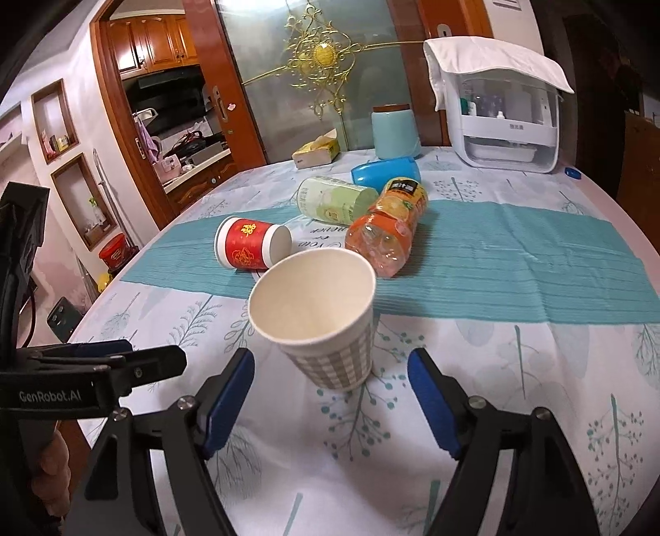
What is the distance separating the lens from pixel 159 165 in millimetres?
1159

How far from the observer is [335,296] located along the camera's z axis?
0.166 m

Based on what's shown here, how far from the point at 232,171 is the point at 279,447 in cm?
197.8

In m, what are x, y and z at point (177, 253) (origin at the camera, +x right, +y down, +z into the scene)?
(-0.303, -0.061, 0.432)

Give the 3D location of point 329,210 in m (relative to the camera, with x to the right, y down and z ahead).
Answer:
(-0.002, -0.095, 0.318)

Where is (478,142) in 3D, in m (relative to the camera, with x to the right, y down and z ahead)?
(0.299, -0.287, 0.386)

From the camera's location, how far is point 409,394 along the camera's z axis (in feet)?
0.521

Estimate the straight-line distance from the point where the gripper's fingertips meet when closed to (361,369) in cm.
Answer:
3.9

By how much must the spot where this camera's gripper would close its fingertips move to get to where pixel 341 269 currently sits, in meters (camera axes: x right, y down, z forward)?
(0.005, -0.046, 0.028)

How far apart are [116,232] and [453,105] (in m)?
1.770

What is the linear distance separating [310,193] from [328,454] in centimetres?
30.3

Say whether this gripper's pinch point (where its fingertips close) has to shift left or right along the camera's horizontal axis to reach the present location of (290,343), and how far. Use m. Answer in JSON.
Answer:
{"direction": "left", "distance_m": 0.020}

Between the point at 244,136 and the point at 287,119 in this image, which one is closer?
the point at 287,119

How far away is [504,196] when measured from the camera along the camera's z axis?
0.322 metres

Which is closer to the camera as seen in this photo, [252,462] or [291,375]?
[252,462]

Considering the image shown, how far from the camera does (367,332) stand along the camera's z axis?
13.2cm

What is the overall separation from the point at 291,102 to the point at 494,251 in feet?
2.469

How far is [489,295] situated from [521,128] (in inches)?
15.73

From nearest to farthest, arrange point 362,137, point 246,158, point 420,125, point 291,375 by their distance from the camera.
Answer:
point 291,375 → point 420,125 → point 362,137 → point 246,158

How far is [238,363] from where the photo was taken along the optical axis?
0.332ft

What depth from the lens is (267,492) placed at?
122mm

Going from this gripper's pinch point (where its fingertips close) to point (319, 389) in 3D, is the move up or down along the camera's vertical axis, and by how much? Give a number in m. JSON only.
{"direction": "down", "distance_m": 0.043}

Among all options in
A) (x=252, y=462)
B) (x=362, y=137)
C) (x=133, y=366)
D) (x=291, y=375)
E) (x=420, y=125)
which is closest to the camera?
(x=133, y=366)

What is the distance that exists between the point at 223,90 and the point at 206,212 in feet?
1.648

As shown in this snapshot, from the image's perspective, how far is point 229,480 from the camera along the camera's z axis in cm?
13.0

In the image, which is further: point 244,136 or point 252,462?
point 244,136

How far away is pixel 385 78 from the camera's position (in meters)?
0.531
